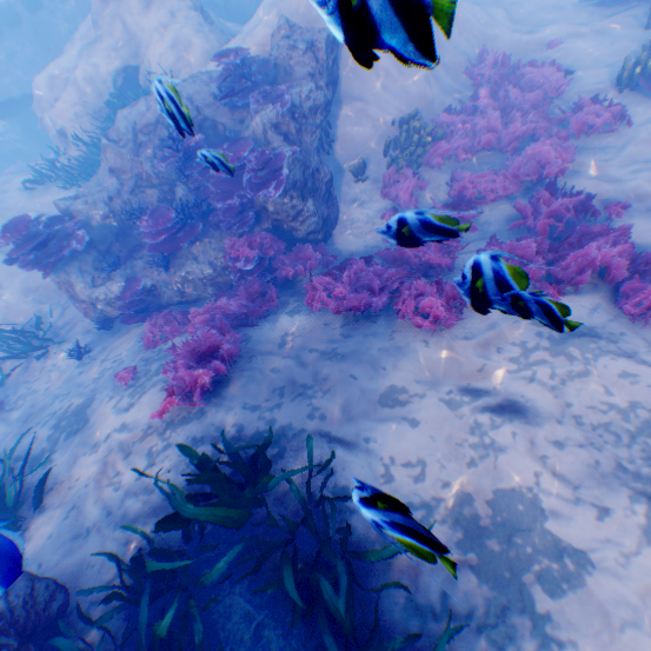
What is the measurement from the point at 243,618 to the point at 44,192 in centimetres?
1480

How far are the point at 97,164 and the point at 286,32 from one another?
25.2 ft

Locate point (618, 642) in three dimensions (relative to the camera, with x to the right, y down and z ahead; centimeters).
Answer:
(264, 285, 347)

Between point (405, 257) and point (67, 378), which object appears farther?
point (67, 378)

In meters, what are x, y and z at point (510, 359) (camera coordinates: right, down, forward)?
(2.55, 0.47, 5.26)

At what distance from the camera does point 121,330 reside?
30.5ft

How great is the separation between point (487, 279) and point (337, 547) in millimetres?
3437

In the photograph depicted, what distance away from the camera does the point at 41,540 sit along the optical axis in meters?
5.23

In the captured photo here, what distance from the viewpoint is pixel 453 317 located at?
225 inches

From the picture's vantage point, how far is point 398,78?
9.92m

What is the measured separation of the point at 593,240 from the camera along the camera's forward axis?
5.91m

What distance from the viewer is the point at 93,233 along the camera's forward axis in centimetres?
919

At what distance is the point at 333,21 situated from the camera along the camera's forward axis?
1023 mm

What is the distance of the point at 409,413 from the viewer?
5.10 m

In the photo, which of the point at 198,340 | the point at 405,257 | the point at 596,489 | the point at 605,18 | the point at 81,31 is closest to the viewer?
the point at 596,489

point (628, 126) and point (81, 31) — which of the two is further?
point (81, 31)

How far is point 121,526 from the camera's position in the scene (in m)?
4.48

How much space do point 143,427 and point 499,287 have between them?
5560mm

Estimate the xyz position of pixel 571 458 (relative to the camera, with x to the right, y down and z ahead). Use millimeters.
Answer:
(2803, 1512, 4357)

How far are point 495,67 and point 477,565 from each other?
12.8 meters

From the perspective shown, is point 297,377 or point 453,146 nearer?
point 297,377

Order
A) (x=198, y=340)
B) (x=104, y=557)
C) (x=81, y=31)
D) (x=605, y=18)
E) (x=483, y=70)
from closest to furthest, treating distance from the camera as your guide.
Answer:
1. (x=104, y=557)
2. (x=198, y=340)
3. (x=483, y=70)
4. (x=605, y=18)
5. (x=81, y=31)

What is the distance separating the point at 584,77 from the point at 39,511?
598 inches
